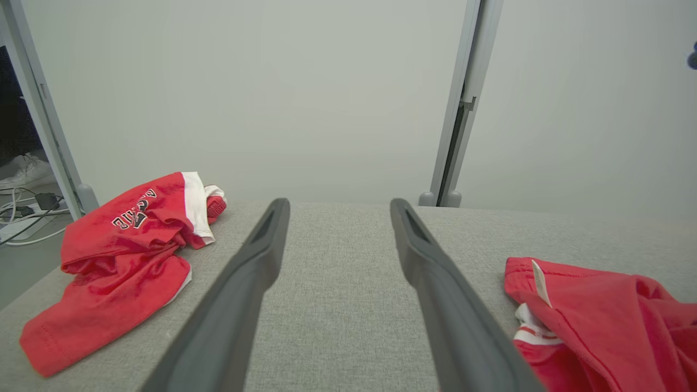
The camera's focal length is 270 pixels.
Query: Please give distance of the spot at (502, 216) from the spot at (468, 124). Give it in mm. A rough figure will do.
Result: approx. 347 mm
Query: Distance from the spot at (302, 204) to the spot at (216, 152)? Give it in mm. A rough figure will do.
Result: approx. 395 mm
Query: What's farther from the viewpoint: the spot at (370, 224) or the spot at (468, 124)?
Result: the spot at (468, 124)
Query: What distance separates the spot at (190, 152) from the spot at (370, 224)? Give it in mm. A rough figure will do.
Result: approx. 560 mm
